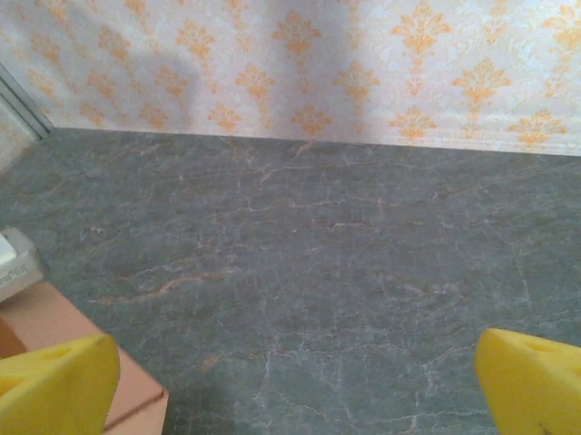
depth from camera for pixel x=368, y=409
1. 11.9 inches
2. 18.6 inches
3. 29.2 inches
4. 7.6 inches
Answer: 1
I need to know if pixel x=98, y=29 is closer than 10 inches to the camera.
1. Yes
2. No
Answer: 2
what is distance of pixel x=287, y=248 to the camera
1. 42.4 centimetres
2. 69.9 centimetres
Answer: 1
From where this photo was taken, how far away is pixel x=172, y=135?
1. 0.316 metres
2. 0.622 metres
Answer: 2
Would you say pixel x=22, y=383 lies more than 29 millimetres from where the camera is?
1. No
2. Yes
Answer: 2
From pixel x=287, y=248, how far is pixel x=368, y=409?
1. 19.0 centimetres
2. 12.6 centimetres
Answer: 1
